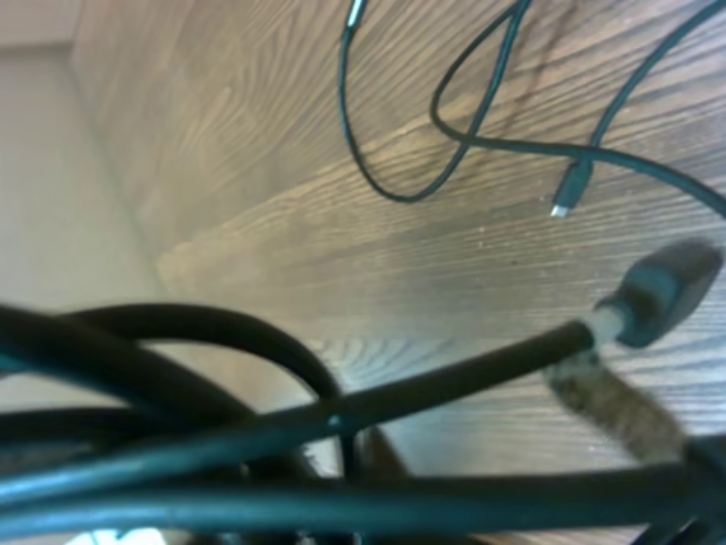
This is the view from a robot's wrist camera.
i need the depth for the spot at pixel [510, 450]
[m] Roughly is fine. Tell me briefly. About 0.39 metres from the camera.
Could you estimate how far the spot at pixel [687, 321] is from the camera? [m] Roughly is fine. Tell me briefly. About 0.26 metres.
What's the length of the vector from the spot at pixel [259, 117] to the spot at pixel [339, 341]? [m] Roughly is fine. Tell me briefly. That's roughly 0.24 metres.
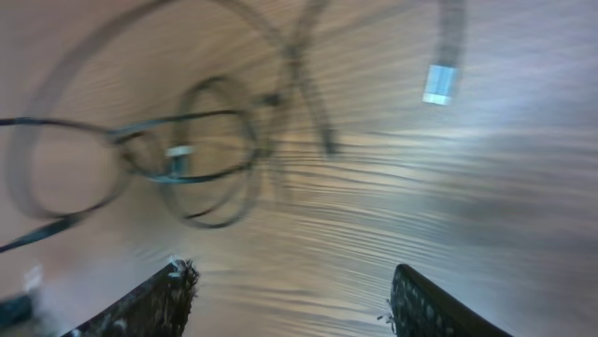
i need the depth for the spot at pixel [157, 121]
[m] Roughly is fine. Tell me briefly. About 0.44 metres from the camera.
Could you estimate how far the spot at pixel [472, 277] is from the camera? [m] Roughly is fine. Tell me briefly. About 0.23 metres.
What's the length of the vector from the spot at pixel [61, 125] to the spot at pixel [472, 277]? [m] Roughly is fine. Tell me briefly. That's roughly 0.75 metres.
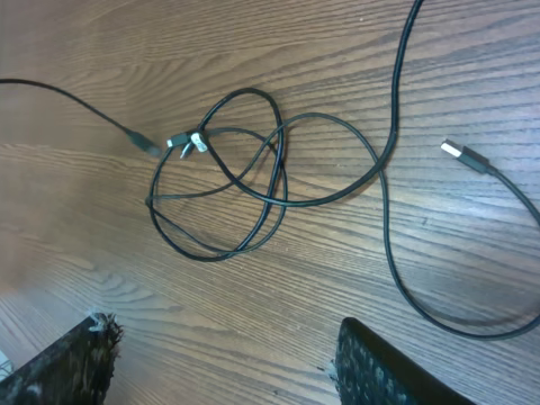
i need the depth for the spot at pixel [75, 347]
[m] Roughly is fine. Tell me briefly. About 0.07 metres from the camera.
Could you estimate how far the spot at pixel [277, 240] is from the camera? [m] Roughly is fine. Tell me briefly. About 0.34 metres.
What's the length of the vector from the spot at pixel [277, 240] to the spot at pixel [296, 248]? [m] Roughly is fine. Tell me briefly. That's roughly 0.02 metres.
